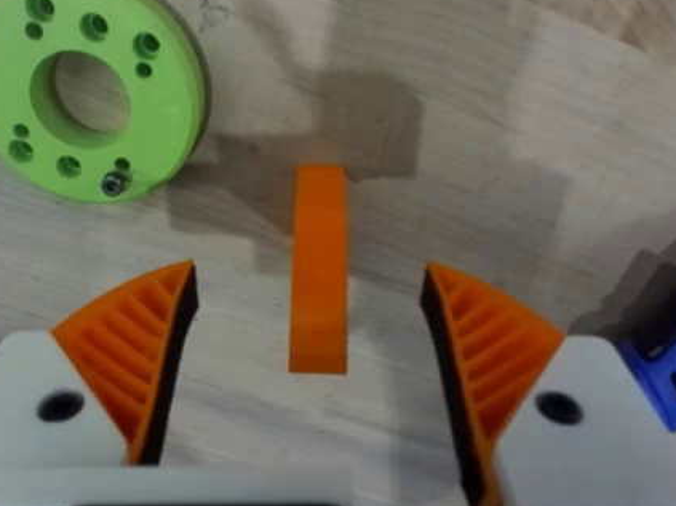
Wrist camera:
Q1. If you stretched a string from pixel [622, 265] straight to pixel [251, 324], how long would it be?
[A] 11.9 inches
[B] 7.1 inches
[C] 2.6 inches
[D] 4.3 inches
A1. [B] 7.1 inches

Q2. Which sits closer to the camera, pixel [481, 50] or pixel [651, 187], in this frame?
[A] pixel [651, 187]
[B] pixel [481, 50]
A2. [B] pixel [481, 50]

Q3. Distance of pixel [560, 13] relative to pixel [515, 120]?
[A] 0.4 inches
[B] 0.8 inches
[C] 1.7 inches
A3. [C] 1.7 inches

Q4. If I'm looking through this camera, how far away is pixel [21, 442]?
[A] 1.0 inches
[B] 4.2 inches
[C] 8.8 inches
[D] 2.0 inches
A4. [B] 4.2 inches

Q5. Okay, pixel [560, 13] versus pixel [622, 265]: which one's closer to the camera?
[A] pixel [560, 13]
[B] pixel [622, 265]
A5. [A] pixel [560, 13]

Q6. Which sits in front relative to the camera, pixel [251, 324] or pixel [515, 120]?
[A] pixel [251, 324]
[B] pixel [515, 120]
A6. [B] pixel [515, 120]

